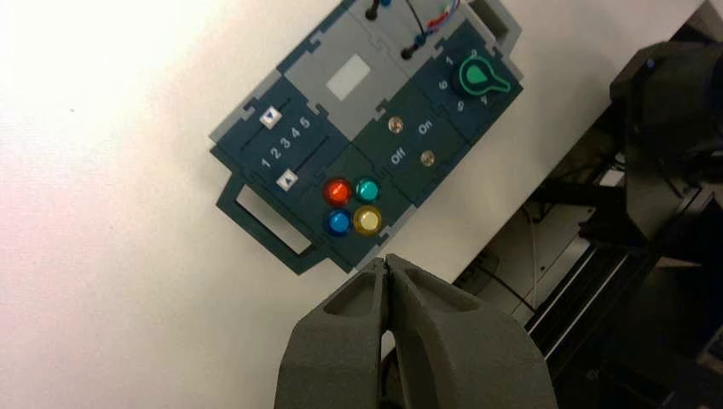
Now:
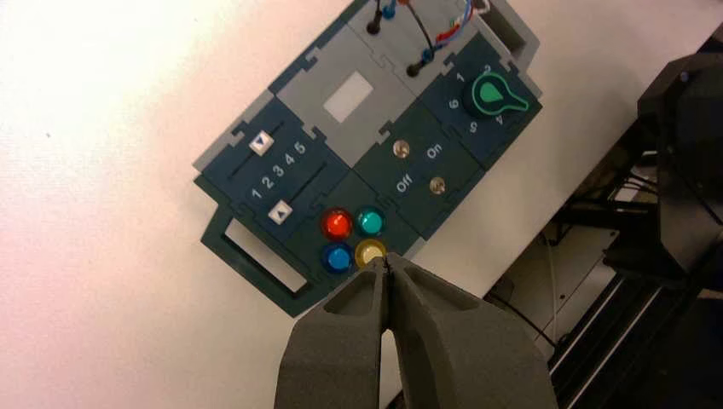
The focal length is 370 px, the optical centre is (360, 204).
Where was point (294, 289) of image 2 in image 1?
[299, 251]
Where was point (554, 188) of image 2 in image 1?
[535, 162]
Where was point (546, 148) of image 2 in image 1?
[528, 128]
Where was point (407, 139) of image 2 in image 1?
[401, 116]
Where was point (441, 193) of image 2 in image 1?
[430, 165]
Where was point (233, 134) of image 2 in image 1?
[245, 109]
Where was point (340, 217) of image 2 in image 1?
[341, 186]
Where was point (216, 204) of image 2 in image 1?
[229, 172]
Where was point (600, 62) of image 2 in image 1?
[579, 49]
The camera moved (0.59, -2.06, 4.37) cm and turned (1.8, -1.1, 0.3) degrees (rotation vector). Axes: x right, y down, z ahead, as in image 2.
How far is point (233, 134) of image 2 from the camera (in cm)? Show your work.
Match in image 1: (245, 109)
Lens distortion: small
With the camera's turn undone = (245, 109) rotated by (-1.8, 1.1, -0.3) degrees = (253, 122)
Parallax in x = 253 - 233 = 20 px
Pixels from centre = 253 - 360 = -107 px
Depth = (focal length * move right - pixels from centre * move ahead) / parallax = (370 * 0.59 - (-107) * 4.37) / 20 = (218.3 - (-467.59)) / 20 = 685.89 / 20 = 34.3 cm
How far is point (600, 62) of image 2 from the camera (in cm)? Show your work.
Match in image 1: (579, 49)
Lens distortion: small
With the camera's turn undone = (579, 49) rotated by (-1.8, 1.1, -0.3) degrees = (585, 60)
Parallax in x = 585 - 600 = -15 px
Pixels from centre = 585 - 360 = 225 px
Depth = (focal length * move right - pixels from centre * move ahead) / parallax = (370 * 0.59 - 225 * 4.37) / (-15) = (218.3 - 983.25) / (-15) = -764.95 / (-15) = 51.0 cm
